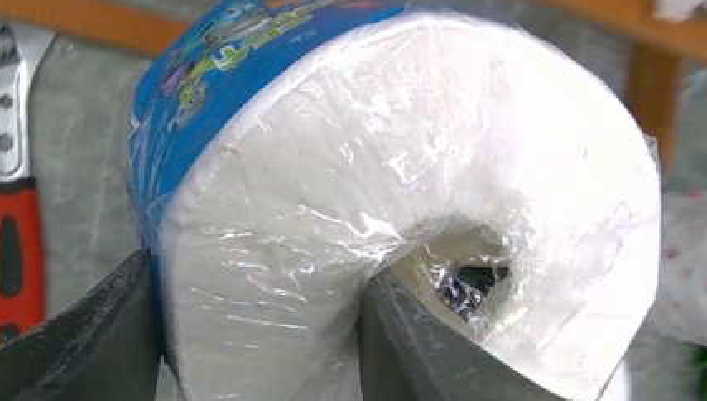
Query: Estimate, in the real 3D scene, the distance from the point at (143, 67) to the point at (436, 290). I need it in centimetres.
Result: 29.0 cm
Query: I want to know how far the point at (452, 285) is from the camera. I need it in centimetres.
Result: 14.6 cm
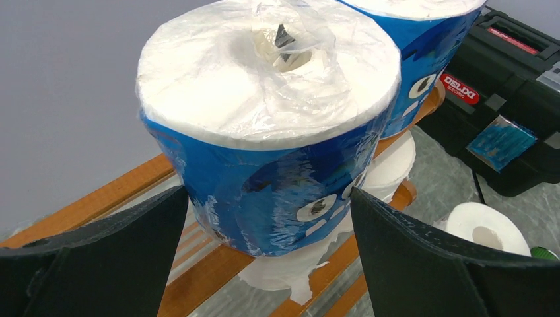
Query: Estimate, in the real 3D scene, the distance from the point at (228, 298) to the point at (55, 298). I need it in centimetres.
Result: 40.0 cm
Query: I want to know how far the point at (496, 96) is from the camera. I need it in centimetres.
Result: 47.0 cm
